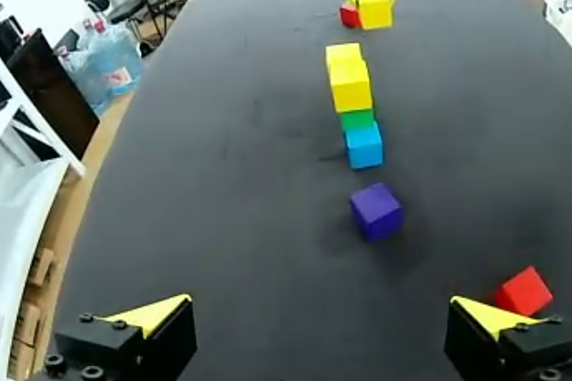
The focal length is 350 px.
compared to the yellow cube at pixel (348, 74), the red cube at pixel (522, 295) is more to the right in this shot.
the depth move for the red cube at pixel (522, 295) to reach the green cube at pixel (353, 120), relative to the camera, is farther
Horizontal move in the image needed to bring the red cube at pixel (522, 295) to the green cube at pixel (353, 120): left.
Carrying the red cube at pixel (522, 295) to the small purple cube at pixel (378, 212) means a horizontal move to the left in the frame.
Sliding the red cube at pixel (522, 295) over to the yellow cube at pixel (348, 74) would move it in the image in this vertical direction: up.
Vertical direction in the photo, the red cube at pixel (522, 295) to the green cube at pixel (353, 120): up.
